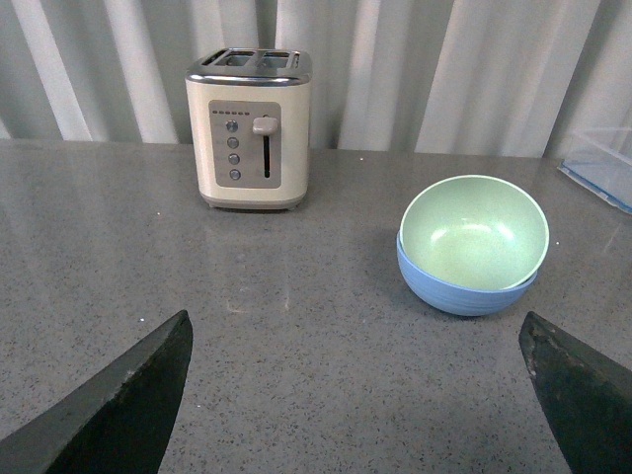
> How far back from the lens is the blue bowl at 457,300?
0.348 meters.
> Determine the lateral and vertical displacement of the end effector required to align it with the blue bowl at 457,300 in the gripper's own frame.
Right 0.117 meters and down 0.149 meters.
